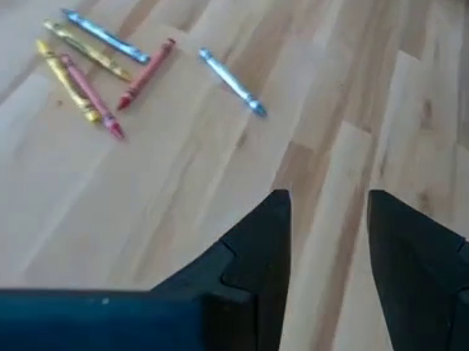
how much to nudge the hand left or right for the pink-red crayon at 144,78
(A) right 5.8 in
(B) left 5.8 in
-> (B)
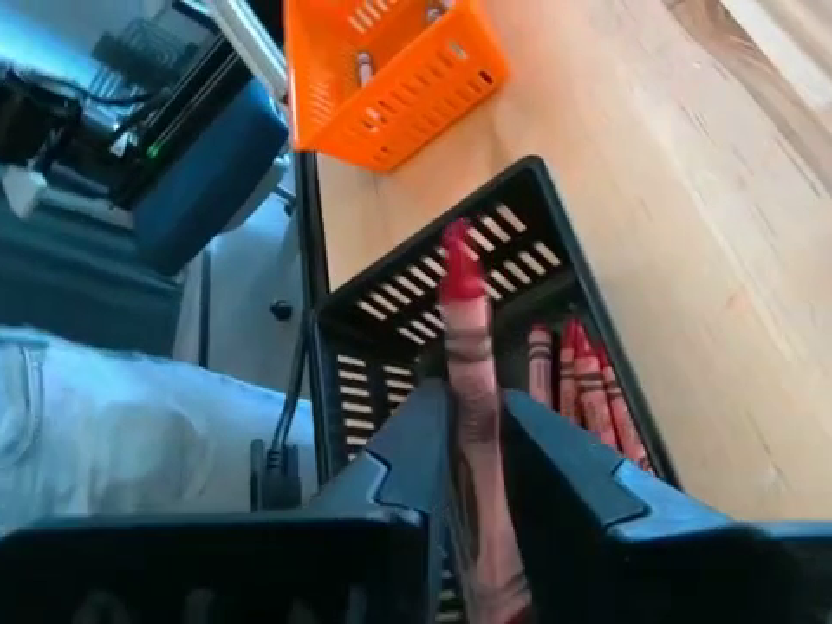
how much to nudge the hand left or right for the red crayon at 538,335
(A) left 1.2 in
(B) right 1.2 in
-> (B)
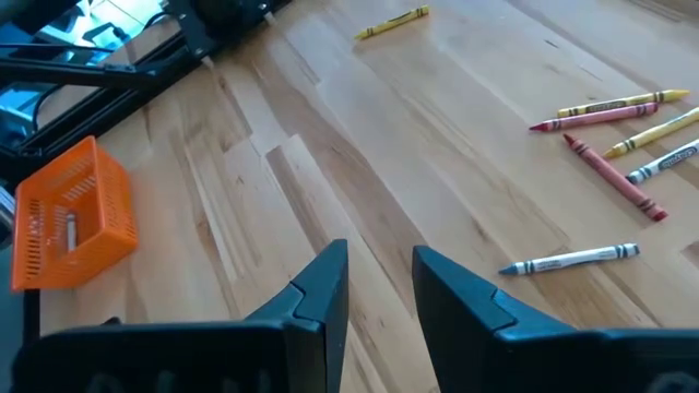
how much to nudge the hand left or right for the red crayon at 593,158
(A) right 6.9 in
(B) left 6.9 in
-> (A)
